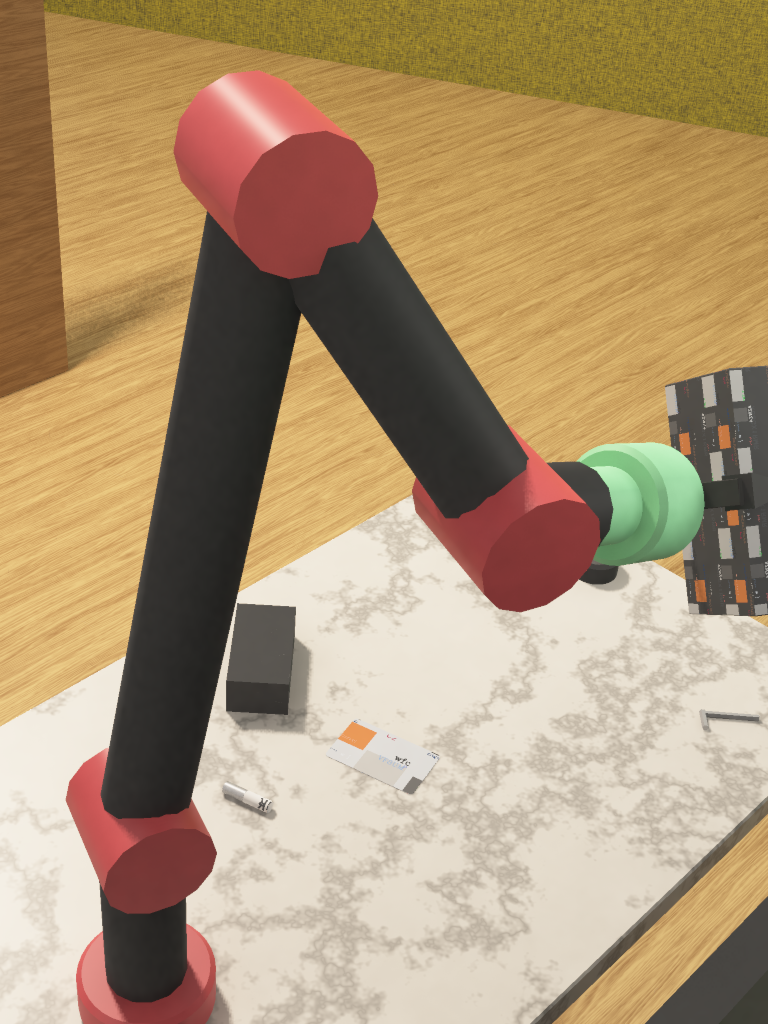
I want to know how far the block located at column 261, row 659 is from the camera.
The camera's distance to the block located at column 261, row 659 comes out to 1.30 m.
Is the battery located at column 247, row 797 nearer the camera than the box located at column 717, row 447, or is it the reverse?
Comparing the battery located at column 247, row 797 with the box located at column 717, row 447, the nearer to the camera is the box.
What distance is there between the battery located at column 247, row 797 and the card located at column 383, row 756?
The card located at column 383, row 756 lies at a distance from the battery located at column 247, row 797 of about 0.13 m.
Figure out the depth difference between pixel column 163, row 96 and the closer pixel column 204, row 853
With pixel column 204, row 853 set to zero depth, pixel column 163, row 96 sits at 3.47 m.
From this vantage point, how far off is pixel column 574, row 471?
The distance from the camera to pixel column 574, row 471 is 0.84 m.
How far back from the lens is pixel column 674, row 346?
Along the camera's viewing axis, pixel column 674, row 346 is 3.37 m out.
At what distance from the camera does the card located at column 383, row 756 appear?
From where the picture was taken, the card located at column 383, row 756 is about 1.27 m away.
